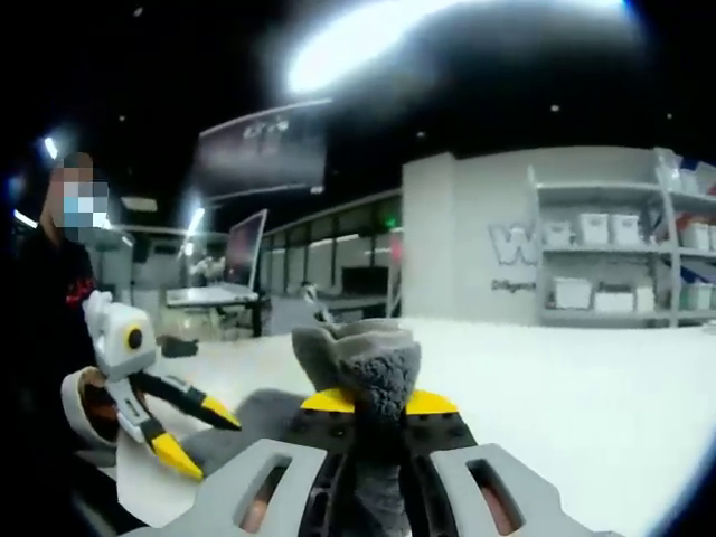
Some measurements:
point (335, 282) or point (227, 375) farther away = point (335, 282)
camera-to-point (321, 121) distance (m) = 0.61
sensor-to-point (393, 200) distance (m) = 3.82
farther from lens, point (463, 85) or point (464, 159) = point (464, 159)
